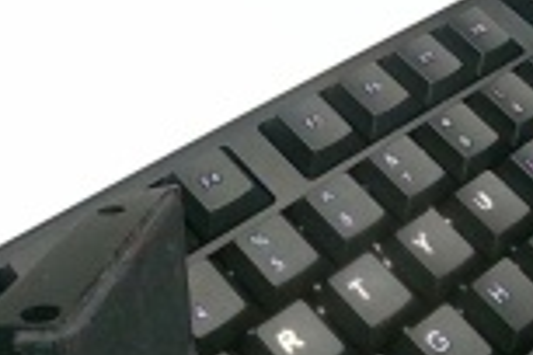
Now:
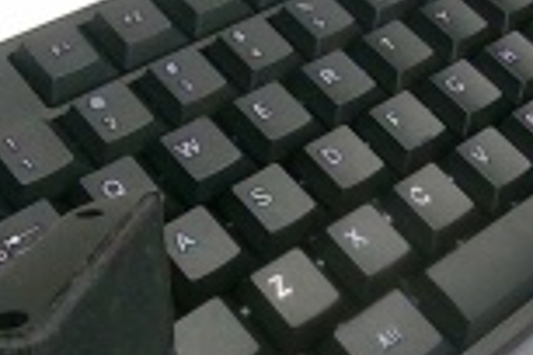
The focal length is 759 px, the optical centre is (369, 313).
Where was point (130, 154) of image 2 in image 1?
out of view
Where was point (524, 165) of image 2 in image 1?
out of view
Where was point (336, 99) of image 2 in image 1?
out of view
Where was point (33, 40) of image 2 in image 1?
out of view
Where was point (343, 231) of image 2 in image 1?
out of view
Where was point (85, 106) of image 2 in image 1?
out of view
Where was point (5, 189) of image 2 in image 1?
out of view
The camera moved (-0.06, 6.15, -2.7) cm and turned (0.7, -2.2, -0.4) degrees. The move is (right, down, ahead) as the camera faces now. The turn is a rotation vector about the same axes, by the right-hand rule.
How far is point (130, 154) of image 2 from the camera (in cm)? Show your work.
Same point in image 1: out of view, so can't triangulate
Depth by eye ≈ 16.0 cm
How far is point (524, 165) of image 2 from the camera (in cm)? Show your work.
Same point in image 1: out of view, so can't triangulate
Depth by eye ≈ 16.9 cm
